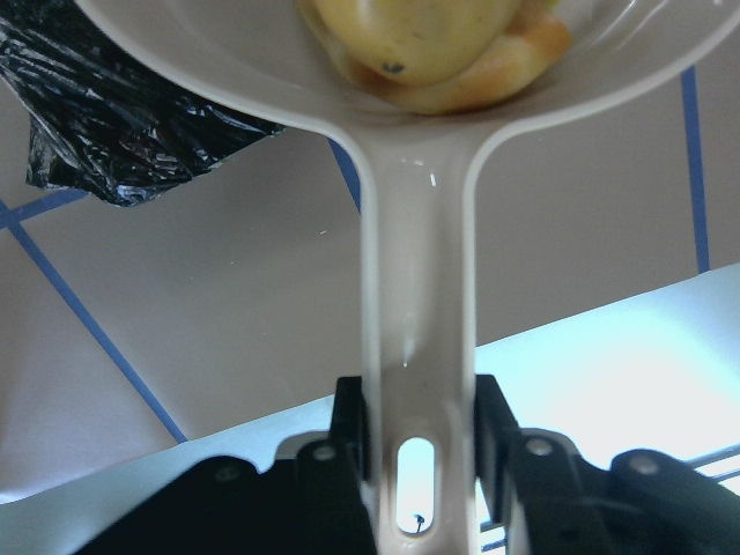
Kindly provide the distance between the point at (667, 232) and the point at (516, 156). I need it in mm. 141 mm
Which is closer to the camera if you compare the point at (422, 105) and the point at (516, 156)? the point at (422, 105)
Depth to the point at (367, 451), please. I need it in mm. 146 mm
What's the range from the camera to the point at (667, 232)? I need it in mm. 416 mm
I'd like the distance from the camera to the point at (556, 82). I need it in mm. 176 mm
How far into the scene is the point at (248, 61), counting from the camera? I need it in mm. 181 mm
